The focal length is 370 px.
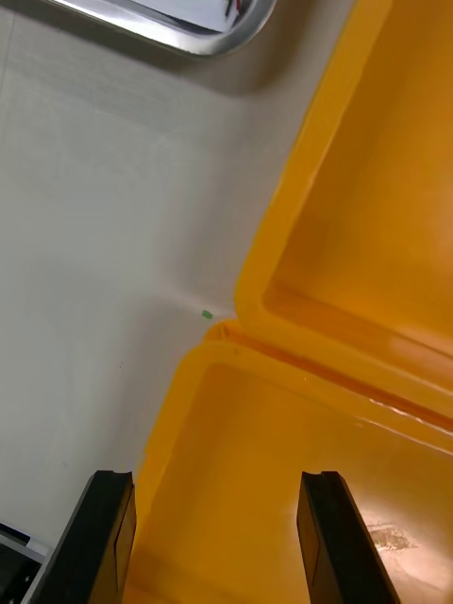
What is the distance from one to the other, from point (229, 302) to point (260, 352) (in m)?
0.071

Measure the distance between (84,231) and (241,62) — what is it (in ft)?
0.505

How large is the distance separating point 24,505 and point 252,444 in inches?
9.15

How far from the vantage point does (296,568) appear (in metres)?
0.316

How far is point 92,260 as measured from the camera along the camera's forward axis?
10.82 inches

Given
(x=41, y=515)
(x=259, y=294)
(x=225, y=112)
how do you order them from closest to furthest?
(x=259, y=294) < (x=225, y=112) < (x=41, y=515)

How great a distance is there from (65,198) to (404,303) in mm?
248

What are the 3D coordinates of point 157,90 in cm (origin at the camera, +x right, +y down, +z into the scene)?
(-4.0, -13.8, 24.1)

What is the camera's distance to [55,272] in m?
0.282

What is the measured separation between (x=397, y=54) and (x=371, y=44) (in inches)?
2.96

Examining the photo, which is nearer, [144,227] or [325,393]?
[325,393]

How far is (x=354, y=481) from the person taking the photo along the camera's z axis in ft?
0.947

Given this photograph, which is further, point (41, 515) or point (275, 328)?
point (41, 515)

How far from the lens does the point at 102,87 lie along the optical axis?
0.246 m

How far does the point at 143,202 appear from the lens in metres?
0.258

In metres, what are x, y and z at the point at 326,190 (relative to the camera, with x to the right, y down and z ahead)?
(0.070, -0.072, 0.241)

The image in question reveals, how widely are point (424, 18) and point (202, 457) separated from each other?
13.06 inches

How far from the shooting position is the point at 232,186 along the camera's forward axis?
0.817 feet

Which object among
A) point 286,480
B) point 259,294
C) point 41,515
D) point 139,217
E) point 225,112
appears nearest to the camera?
point 259,294

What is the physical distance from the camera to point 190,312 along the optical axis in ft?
0.899

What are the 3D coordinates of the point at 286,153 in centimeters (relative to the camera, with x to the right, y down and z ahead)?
(4.4, -9.6, 24.0)

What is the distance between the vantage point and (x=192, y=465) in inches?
12.10
